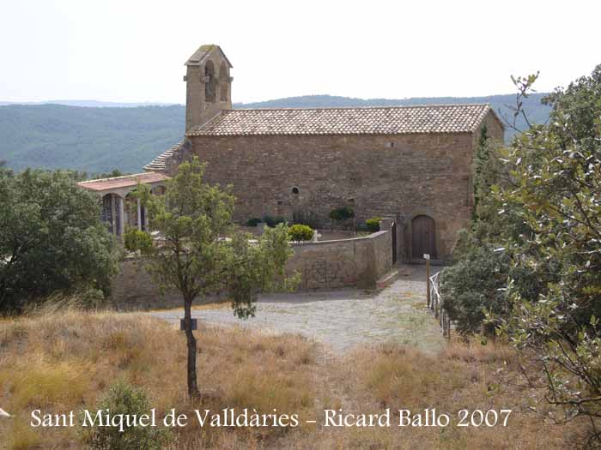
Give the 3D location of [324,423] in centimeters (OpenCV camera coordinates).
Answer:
(36, 299, 1077)

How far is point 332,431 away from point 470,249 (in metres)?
7.31

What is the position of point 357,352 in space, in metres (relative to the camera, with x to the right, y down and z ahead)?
(1.11, 2.49, 13.92)

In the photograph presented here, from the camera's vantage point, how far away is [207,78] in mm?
29172

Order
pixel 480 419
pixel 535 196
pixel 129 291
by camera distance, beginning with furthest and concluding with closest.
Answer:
pixel 129 291
pixel 480 419
pixel 535 196

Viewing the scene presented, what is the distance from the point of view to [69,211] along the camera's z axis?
17016mm

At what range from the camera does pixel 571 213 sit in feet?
21.2

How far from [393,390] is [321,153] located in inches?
639

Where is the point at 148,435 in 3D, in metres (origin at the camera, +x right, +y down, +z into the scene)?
(-1.87, 2.58, 8.79)

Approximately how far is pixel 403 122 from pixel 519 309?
2047 centimetres

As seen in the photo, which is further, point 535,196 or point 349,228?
point 349,228

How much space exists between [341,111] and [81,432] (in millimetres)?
21106

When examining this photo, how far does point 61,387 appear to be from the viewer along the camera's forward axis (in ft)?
36.5

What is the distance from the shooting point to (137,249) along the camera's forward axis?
12203 mm

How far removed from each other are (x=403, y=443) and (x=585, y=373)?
4144 mm

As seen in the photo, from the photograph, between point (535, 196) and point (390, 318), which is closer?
point (535, 196)

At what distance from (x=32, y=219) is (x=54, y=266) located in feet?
3.79

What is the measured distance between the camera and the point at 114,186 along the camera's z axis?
75.9 ft

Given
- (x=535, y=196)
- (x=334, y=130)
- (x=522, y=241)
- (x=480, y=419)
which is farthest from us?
(x=334, y=130)

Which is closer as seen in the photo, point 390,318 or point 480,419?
point 480,419

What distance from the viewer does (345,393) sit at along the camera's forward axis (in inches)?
470

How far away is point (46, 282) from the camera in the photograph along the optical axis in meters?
16.2

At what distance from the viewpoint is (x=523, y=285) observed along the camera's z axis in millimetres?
12867
